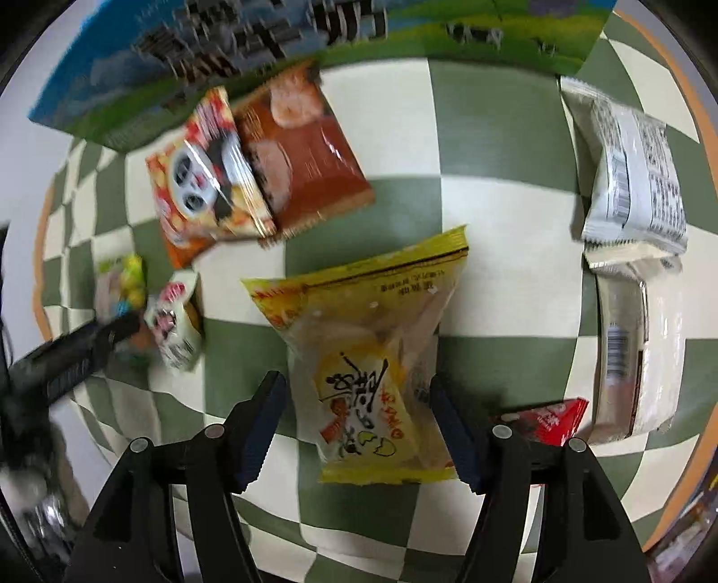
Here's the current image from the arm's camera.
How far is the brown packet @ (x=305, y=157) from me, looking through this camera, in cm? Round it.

11 cm

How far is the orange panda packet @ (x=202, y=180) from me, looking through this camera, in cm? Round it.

11 cm

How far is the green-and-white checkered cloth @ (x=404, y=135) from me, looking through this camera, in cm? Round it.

11 cm

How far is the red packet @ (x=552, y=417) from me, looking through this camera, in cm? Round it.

10 cm

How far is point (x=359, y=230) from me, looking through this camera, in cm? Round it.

12 cm

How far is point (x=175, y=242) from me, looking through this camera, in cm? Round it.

13 cm

